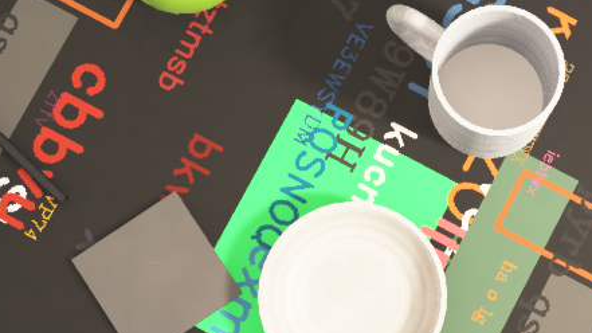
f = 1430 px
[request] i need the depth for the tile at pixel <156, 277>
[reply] approximately 0.836 m
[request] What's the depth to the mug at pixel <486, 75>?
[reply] approximately 0.837 m
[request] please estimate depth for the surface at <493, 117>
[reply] approximately 0.834 m
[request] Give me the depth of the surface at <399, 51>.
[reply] approximately 0.847 m
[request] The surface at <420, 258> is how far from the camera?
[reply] approximately 0.817 m
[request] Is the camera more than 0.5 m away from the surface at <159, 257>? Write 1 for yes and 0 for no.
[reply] 1
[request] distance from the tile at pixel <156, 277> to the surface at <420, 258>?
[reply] approximately 0.153 m
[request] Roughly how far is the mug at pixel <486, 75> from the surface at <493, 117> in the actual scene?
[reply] approximately 0.025 m
